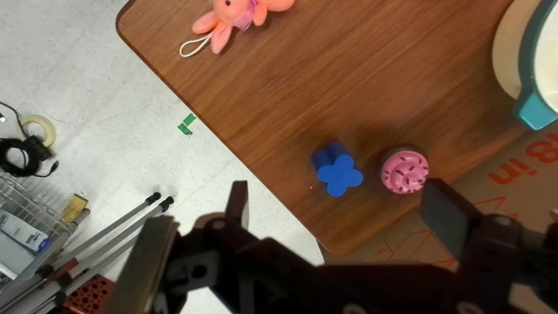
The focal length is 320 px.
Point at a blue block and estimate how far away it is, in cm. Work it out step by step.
Location: (340, 175)
Endpoints: (324, 149), (347, 188)
Apparent span = √((347 − 324)² + (188 − 149)²) = 45 px
True span ≈ 4.5 cm
Distance = focal length × true span / apparent span = 320 × 4.5 / 45 = 32.0 cm
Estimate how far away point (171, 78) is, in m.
0.30
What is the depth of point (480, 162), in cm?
33.2
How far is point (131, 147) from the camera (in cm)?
107.4
